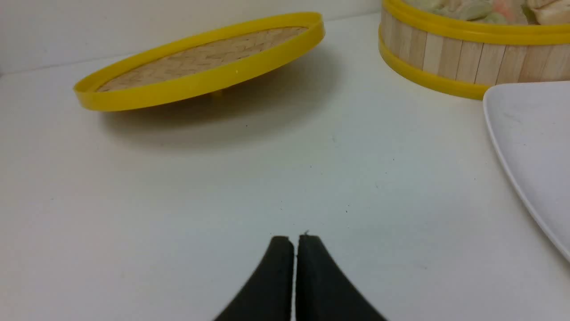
Question: How far does the plate lie from the point of view of this shot? Tell me briefly. It may not be in the frame, in which case answer "unknown".
Answer: Close to 12.8in.

Question: How far is the point at x=242, y=46 from where the picture was taken? Tell me briefly.
Answer: Roughly 18.8in.

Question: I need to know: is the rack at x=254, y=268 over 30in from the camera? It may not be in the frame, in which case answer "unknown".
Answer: unknown

